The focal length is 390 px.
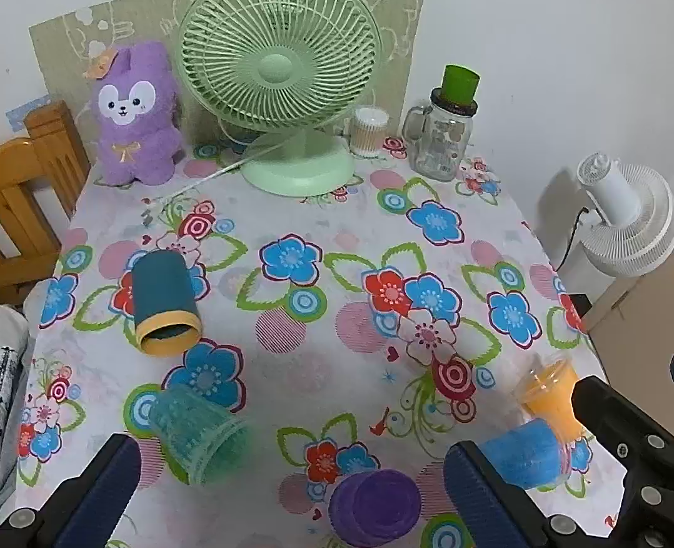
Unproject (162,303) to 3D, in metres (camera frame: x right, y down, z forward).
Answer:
(-0.167, 0.025, 0.342)

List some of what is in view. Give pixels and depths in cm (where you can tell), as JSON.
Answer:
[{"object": "purple plush toy", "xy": [133, 113], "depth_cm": 45.7}, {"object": "green desk fan", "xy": [283, 76], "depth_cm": 35.8}, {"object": "purple cup", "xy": [374, 507], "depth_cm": 23.2}, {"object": "cotton swab jar", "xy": [367, 132], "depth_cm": 59.2}, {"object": "green lid", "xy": [460, 84], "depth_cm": 49.0}, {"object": "white fan", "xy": [624, 219]}]

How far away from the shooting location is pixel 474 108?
52.0 cm

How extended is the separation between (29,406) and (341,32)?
50.9 cm

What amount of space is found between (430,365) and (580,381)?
27.6cm

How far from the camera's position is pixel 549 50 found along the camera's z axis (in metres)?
0.576

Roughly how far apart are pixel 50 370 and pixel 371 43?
1.640 ft

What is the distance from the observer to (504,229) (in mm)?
560

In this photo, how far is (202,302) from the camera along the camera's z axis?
41.4cm

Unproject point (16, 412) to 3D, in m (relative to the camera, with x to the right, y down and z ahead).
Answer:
(-0.493, 0.198, 0.411)

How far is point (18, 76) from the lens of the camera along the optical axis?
39.9 centimetres

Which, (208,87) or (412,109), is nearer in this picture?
(208,87)

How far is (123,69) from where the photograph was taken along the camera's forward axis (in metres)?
0.438

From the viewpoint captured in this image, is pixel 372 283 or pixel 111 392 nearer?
pixel 111 392

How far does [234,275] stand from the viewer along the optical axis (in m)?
0.443

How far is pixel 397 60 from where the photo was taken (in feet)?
1.894

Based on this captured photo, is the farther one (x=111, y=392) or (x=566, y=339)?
(x=566, y=339)

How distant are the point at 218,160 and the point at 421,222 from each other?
33.2 centimetres
